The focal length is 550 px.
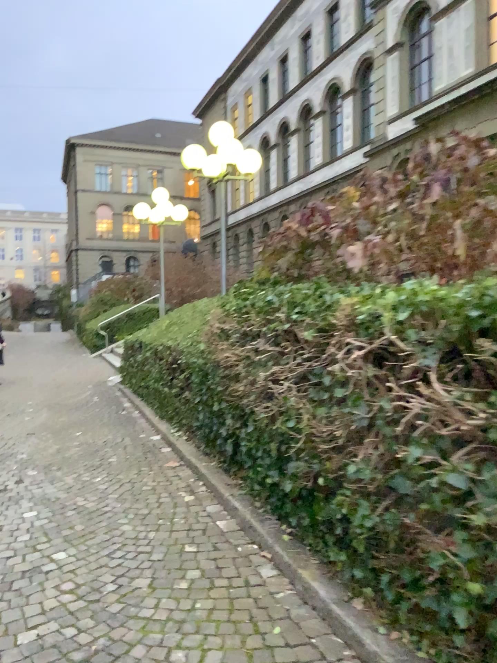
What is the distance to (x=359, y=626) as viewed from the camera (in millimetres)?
2354

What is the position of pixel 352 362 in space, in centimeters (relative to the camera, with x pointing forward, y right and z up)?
(261, 50, -18)

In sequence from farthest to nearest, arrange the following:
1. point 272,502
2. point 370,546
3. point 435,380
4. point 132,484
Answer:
point 132,484
point 272,502
point 370,546
point 435,380

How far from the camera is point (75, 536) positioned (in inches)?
138

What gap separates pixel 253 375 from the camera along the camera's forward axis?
158 inches

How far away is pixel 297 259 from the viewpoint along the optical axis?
14.5 ft

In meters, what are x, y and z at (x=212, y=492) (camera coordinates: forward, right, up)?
(4.21, -0.27, -1.29)

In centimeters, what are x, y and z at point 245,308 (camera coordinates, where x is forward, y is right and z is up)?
(420, -1, 12)

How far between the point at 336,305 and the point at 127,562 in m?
1.88

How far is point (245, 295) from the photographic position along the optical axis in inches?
172

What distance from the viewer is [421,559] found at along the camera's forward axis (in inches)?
83.8

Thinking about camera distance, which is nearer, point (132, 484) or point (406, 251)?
point (406, 251)

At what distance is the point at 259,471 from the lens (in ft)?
12.1

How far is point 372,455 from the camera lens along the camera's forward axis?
2490 mm

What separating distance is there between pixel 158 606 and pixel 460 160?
3.23 meters

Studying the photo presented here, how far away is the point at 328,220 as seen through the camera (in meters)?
3.88

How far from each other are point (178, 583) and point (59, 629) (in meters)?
0.64

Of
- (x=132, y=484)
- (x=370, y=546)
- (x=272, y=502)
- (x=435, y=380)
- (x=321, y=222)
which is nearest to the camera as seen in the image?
(x=435, y=380)

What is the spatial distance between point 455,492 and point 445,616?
47cm

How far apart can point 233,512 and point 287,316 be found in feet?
4.57

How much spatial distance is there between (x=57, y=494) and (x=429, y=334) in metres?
3.29

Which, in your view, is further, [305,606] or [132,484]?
[132,484]
